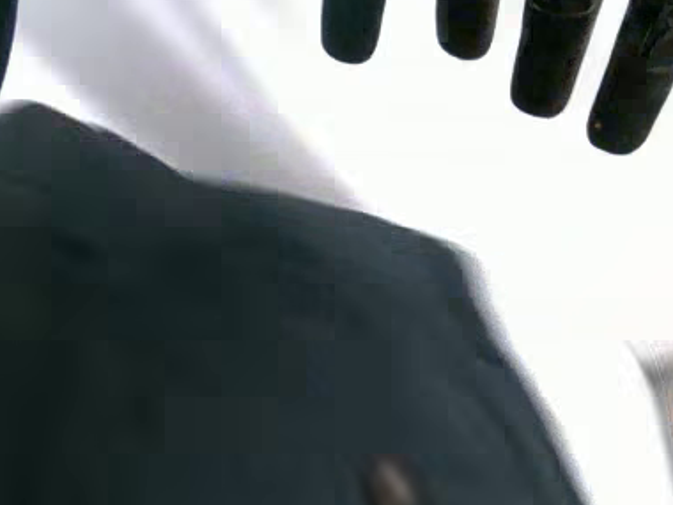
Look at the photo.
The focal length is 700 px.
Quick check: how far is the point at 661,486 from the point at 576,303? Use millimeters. Looks like 216 mm.
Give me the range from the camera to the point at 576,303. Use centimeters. 78.5 cm or so.
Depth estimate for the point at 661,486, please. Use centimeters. Roughly 73.8 cm from the viewpoint.
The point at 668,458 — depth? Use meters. 0.800 m.
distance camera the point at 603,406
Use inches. Estimated at 27.6 in.
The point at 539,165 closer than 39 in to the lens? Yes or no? yes
